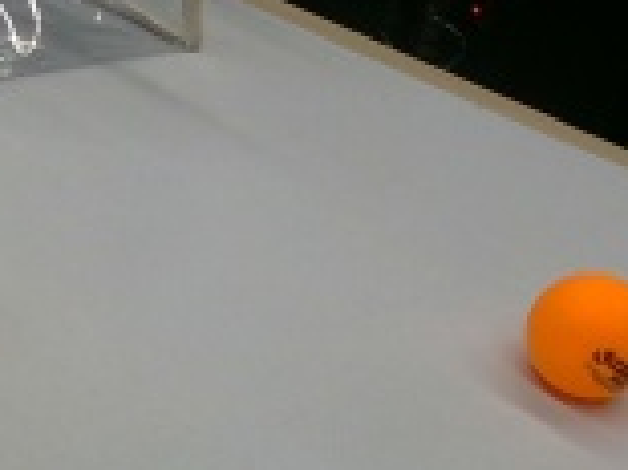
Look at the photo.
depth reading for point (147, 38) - 508 mm.
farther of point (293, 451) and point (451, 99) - Point (451, 99).
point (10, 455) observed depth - 215 mm.
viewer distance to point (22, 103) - 395 mm.
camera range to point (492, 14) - 2088 mm.
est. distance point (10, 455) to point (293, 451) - 77 mm.
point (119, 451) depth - 226 mm.
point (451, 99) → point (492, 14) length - 1647 mm.
